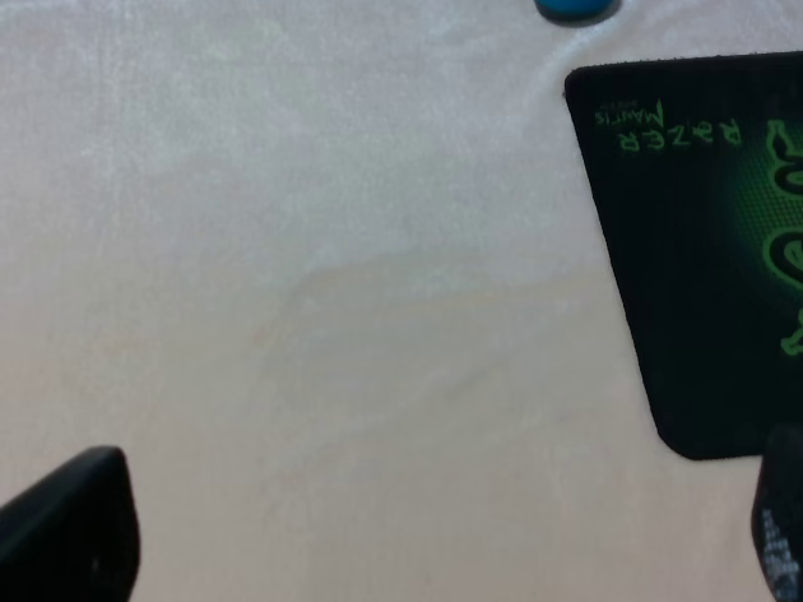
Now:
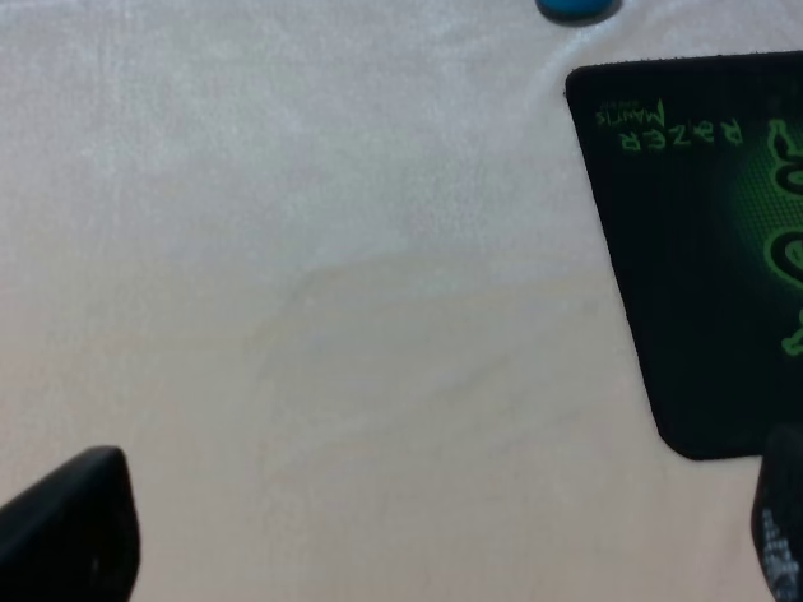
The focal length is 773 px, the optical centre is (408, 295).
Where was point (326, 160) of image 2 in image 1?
[326, 160]
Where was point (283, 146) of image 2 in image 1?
[283, 146]
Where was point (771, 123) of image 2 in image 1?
[770, 123]
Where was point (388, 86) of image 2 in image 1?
[387, 86]
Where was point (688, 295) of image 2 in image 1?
[688, 295]
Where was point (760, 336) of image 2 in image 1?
[759, 336]
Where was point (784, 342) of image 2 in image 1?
[783, 342]
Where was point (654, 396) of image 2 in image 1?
[653, 396]
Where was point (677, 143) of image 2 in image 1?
[676, 143]
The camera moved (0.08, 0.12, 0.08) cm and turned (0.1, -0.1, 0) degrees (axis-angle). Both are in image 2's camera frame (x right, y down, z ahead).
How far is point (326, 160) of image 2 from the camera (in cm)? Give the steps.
In image 1: (326, 160)
Lens distortion: small
With the camera's turn undone = (326, 160) rotated by (-0.1, 0.1, 0) degrees = (327, 161)
Disparity in x = 327 - 326 = 1 px, too small to triangulate
Depth by eye ≈ 44.6 cm
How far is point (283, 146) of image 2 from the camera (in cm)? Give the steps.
In image 1: (283, 146)
Lens distortion: small
With the camera's turn undone = (283, 146) rotated by (-0.1, 0.1, 0) degrees = (284, 147)
Disparity in x = 284 - 283 = 1 px, too small to triangulate
Depth by eye ≈ 45.1 cm
